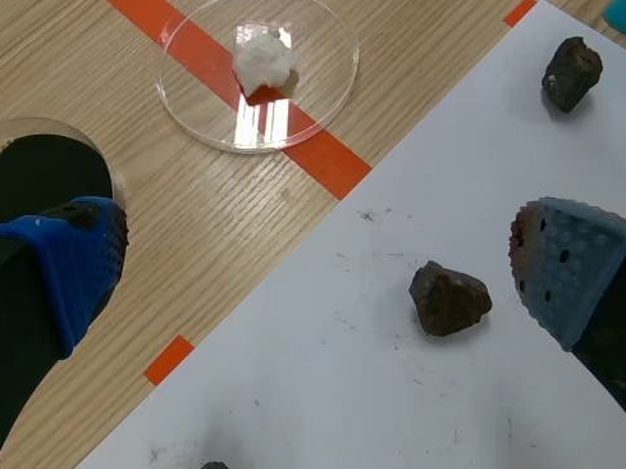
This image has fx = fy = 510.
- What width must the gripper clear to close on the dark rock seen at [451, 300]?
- 23 mm
